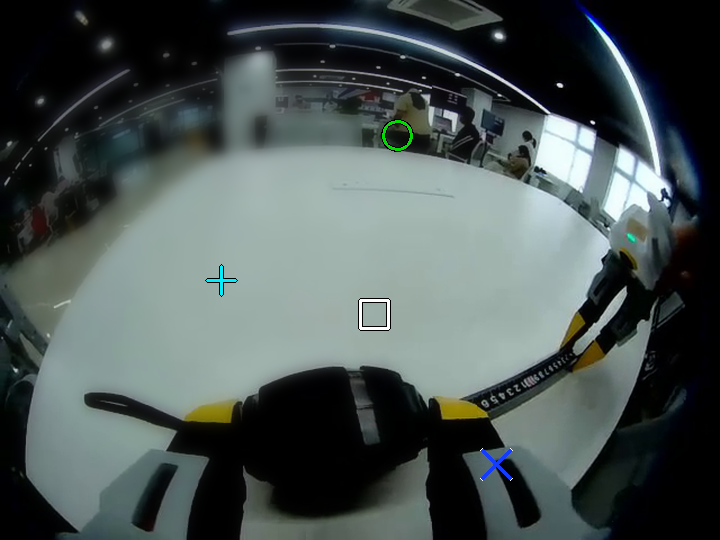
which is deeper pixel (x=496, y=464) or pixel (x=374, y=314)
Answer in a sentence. Pixel (x=374, y=314) is more distant.
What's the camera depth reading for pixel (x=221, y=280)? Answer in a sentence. It's 9.1 inches away.
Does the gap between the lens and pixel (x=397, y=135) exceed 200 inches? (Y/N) N
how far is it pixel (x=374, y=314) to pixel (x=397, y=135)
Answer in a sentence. That's roughly 119.6 inches.
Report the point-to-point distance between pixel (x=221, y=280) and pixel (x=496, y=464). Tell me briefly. Straight line: 10.5 inches.
